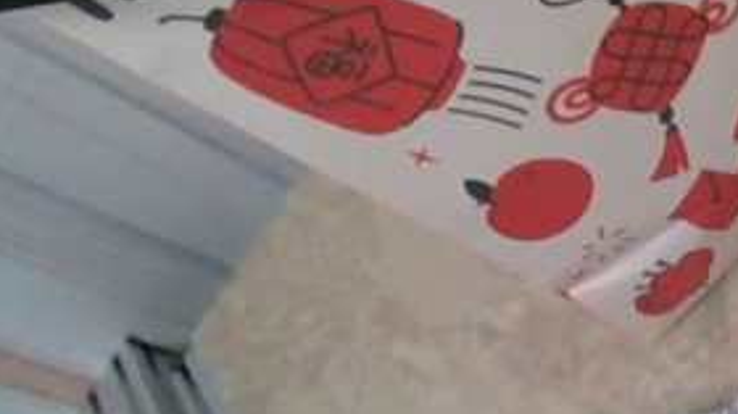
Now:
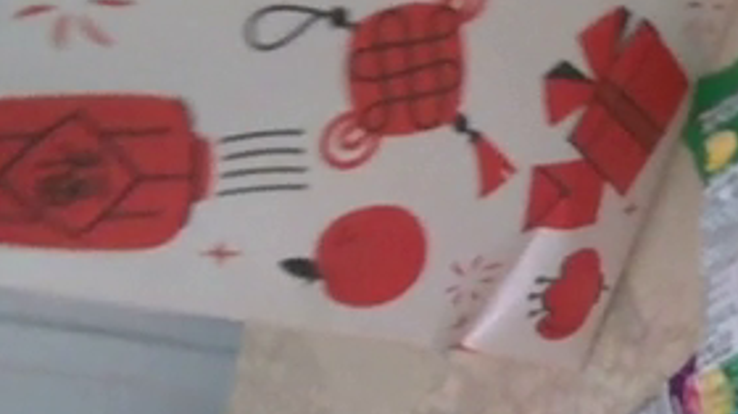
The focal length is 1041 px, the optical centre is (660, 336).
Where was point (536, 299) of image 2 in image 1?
[648, 277]
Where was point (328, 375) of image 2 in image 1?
[384, 247]
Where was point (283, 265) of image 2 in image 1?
[466, 183]
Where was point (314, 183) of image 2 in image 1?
[528, 125]
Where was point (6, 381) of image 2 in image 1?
[62, 133]
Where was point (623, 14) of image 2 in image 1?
out of view
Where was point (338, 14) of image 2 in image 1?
out of view
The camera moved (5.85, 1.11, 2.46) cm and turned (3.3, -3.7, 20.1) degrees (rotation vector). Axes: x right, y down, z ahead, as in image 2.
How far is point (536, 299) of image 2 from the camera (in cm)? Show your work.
Same point in image 1: (648, 277)
Lens distortion: small
Without the rotation = (648, 277) rotated by (-3.3, 3.7, -20.1) degrees = (705, 332)
Disparity in x = 705 - 536 = 169 px
Pixels from centre = 705 - 660 = 45 px
Depth = (focal length · move right - pixels from centre · move ahead) / disparity = (1041 · 5.85 - 45 · 2.46) / 169 = (6089.85 - 110.7) / 169 = 5979.15 / 169 = 35.4 cm
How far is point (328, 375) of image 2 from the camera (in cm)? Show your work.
Same point in image 1: (384, 247)
Lens distortion: small
Without the rotation = (384, 247) rotated by (-3.3, 3.7, -20.1) degrees = (451, 394)
Disparity in x = 451 - 328 = 123 px
Pixels from centre = 451 - 660 = -209 px
Depth = (focal length · move right - pixels from centre · move ahead) / disparity = (1041 · 5.85 - (-209) · 2.46) / 123 = (6089.85 - (-514.14)) / 123 = 6603.99 / 123 = 53.7 cm
